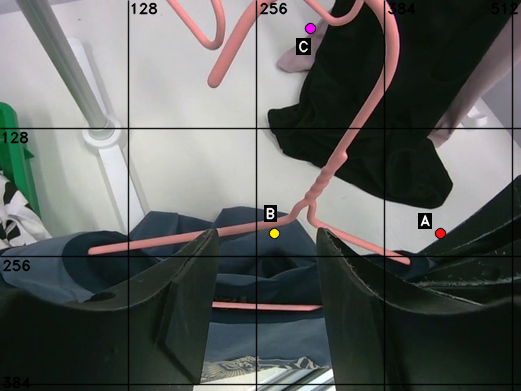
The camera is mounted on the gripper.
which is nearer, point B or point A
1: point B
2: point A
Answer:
1: point B
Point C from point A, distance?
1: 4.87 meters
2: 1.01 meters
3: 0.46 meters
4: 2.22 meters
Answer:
3: 0.46 meters
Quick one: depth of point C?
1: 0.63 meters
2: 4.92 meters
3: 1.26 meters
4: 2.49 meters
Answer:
1: 0.63 meters
